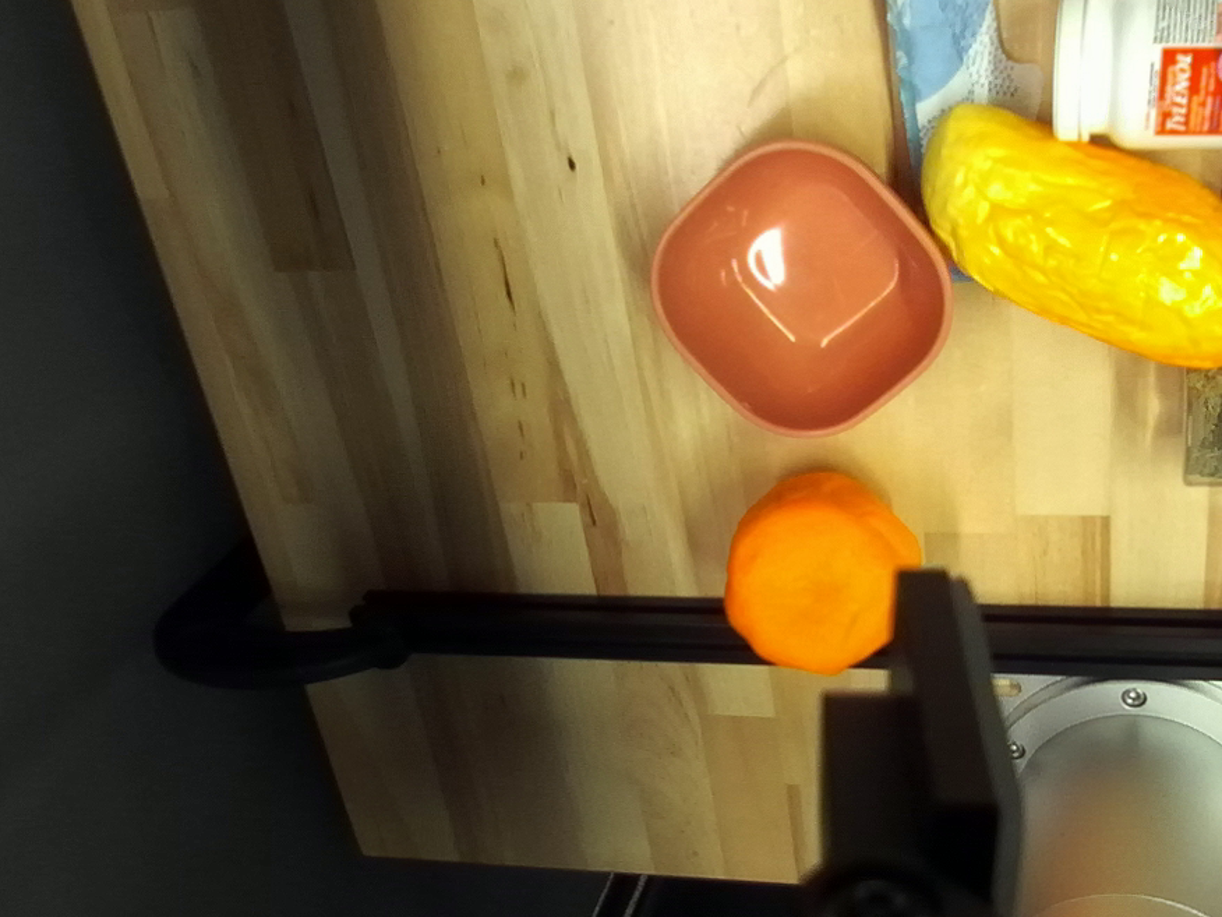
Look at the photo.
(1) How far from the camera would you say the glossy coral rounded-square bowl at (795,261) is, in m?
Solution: It's 0.513 meters away.
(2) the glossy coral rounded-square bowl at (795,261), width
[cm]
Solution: Maybe 9.5 centimeters.
